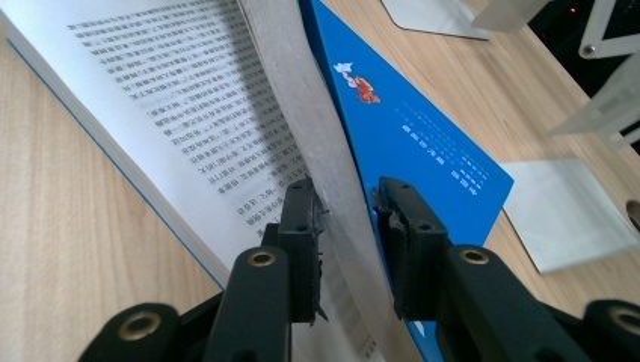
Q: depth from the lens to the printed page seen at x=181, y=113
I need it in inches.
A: Approximately 6.7 inches.
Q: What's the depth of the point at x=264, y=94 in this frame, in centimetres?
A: The point at x=264, y=94 sits about 19.6 centimetres away.
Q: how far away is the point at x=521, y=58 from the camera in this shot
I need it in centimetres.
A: About 37.5 centimetres.
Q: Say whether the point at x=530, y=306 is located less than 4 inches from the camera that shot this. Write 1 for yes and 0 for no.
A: 1
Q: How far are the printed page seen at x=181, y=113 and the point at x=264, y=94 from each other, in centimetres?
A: Somewhere around 5.0 centimetres.
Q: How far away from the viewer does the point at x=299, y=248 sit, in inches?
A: I'd say 3.0 inches.
